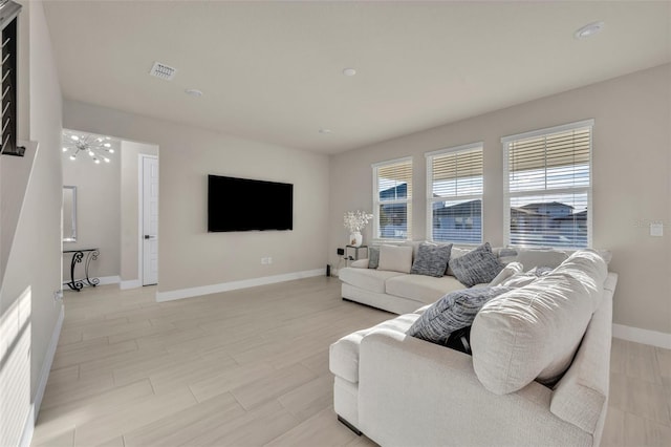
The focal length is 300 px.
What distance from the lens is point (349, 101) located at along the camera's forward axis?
3.61m

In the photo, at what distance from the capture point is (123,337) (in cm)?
297

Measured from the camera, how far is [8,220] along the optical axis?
1226mm

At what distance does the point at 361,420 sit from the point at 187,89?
140 inches

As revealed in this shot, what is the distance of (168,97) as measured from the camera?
3500 millimetres

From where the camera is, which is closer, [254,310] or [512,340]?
[512,340]

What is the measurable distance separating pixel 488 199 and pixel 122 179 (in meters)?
6.12

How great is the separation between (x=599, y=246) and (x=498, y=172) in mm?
1368

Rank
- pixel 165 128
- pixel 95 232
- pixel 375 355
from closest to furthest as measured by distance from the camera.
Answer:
pixel 375 355, pixel 165 128, pixel 95 232

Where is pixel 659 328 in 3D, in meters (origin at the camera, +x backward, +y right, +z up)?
(-2.82, 3.09, -1.00)

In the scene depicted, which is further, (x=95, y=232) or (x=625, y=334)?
(x=95, y=232)

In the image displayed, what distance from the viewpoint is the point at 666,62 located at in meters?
2.78

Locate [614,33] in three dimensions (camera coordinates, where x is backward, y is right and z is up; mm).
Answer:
(-2346, 2215, 1509)

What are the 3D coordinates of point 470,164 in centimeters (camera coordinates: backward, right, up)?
(-425, 194, 85)

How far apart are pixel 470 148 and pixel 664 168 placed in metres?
1.93

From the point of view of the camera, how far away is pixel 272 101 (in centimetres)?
362

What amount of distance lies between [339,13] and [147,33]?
1531mm

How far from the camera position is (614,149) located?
10.1ft

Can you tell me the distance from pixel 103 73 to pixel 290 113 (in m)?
2.02

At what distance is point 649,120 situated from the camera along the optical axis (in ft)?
9.48

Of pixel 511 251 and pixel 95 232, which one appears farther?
pixel 95 232

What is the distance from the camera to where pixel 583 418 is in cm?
85

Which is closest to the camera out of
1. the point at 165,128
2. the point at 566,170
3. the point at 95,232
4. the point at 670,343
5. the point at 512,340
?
the point at 512,340
